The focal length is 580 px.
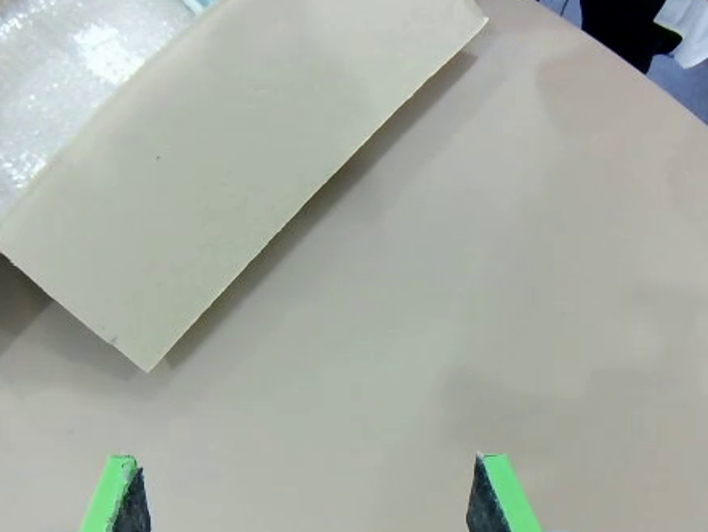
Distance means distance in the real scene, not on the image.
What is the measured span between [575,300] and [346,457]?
0.180m

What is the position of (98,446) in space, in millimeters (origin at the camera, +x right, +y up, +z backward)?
(-170, -117, -348)

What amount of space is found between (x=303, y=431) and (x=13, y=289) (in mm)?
237

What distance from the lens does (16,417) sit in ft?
1.159

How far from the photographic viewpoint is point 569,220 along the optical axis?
37.8cm

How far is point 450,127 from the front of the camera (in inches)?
15.60

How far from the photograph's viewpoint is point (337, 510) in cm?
33.5

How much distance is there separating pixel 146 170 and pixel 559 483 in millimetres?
314

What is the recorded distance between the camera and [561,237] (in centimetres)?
37.5

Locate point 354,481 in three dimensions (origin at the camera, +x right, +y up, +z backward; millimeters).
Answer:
(1, -132, -339)

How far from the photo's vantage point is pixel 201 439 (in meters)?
0.348

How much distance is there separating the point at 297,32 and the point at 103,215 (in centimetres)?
15.7

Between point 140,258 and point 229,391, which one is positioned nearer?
point 140,258

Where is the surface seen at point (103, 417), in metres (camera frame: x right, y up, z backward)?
(-0.167, -0.098, -0.352)

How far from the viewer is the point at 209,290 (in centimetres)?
34.1

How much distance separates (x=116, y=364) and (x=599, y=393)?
0.319 metres

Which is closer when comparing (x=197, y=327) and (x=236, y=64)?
(x=236, y=64)

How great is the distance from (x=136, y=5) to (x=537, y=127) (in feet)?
1.078

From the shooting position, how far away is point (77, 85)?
1.332 feet

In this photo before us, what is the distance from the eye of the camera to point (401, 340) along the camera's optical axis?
0.360 m
